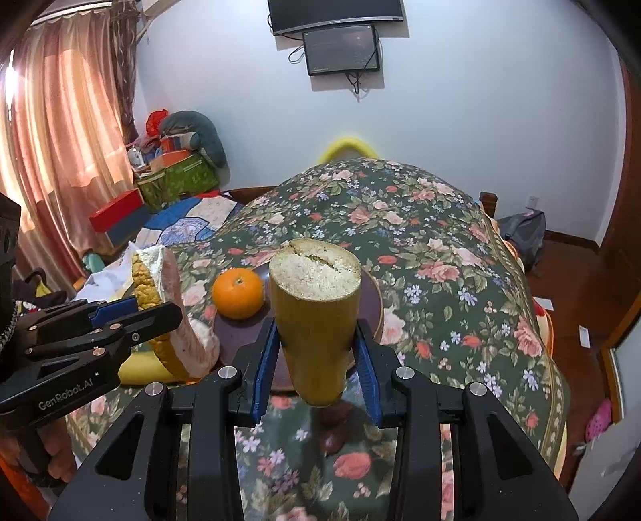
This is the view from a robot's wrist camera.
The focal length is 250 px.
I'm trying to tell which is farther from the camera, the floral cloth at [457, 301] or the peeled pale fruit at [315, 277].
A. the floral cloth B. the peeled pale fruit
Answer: A
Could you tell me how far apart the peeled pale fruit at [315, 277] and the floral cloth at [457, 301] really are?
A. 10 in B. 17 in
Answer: A
